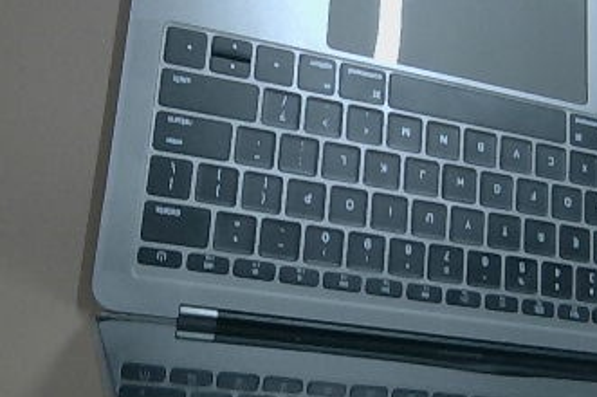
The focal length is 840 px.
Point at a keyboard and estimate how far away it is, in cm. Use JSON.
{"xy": [305, 168], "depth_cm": 35.4}
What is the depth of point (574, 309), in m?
0.387
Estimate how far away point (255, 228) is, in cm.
34.2
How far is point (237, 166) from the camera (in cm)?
34.5
